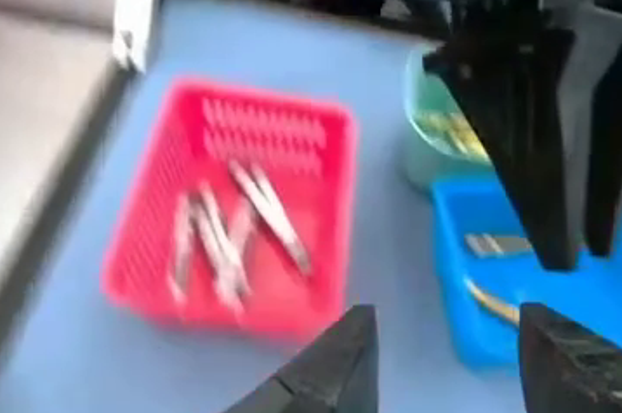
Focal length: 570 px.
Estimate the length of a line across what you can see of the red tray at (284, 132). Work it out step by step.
True size ≈ 11.7 cm
Opposite edges: (132, 191), (350, 229)
Size in the image = √((350 - 132)² + (229 - 191)²) = 221 px
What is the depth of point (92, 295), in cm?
32.0
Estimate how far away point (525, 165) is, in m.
0.179
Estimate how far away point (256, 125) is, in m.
0.369
